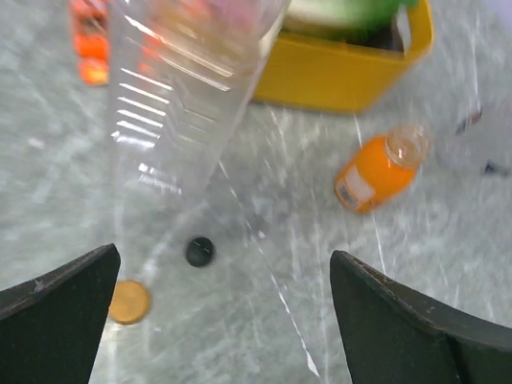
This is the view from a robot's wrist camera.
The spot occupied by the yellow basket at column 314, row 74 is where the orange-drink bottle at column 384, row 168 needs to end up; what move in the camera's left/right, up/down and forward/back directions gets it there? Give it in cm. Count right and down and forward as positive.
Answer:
(-5.9, -10.9, 4.4)
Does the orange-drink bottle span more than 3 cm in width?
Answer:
yes
